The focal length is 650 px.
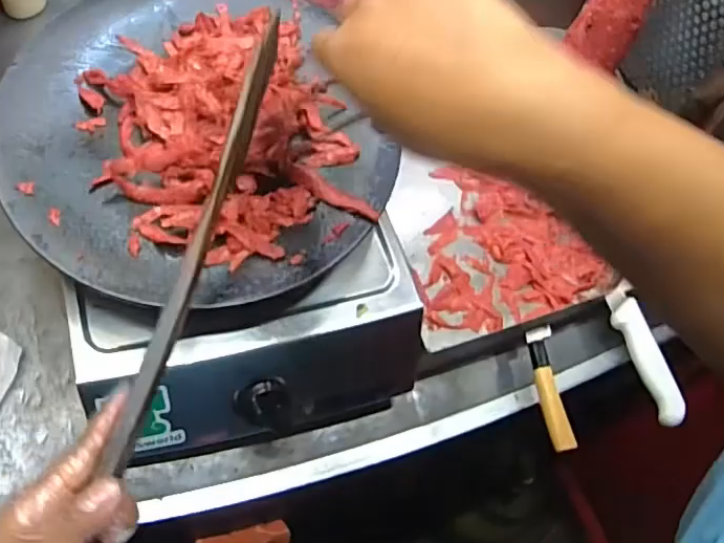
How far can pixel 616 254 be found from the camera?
0.885 ft

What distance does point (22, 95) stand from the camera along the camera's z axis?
1.532ft

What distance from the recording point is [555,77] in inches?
9.64

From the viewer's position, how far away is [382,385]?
0.552 m

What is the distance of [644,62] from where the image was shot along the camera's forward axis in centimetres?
64.9

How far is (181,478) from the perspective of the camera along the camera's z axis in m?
0.529

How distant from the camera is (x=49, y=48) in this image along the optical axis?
0.495m

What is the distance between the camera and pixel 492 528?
1444 millimetres
